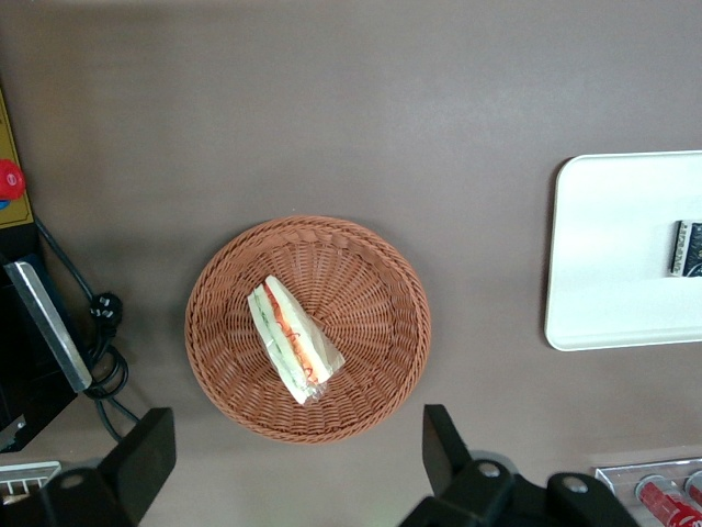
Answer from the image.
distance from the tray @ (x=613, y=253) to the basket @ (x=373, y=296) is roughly 33 cm
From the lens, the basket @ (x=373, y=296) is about 54 cm away.
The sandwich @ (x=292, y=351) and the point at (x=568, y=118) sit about 44 cm from each other.
